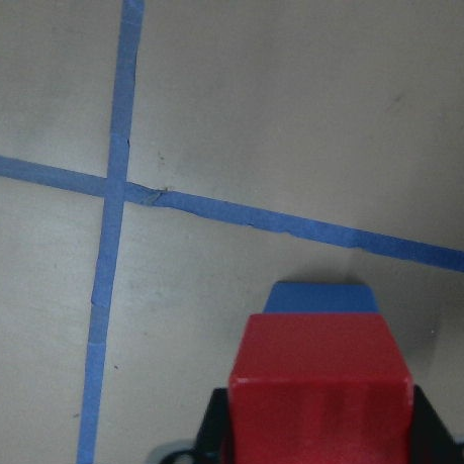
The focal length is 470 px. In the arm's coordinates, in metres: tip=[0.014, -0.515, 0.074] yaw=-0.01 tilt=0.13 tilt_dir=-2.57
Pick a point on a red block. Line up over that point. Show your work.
Red block: pixel (321, 383)
Going straight down, the gripper lands at: (315, 415)
Error right in the image ≈ 0.003 m
Error up in the image ≈ 0.025 m
Image right, in the arm's axes = (cos(yaw), sin(yaw)) = (cos(-0.01), sin(-0.01)) = (1.000, -0.010)
Image up, in the arm's axes = (-sin(yaw), cos(yaw)) = (0.010, 1.000)
Move = error right · image right + error up · image up = 0.003 · (1.000, -0.010) + 0.025 · (0.010, 1.000) = (0.003, 0.025) m
Target = tip + move = (0.014, -0.515) + (0.003, 0.025) = (0.017, -0.490) m
Distance to move = √(0.003² + 0.025²) = 0.025 m
Lined up to begin with (within 0.02 m)? 0.025 ≥ 0.02, so no
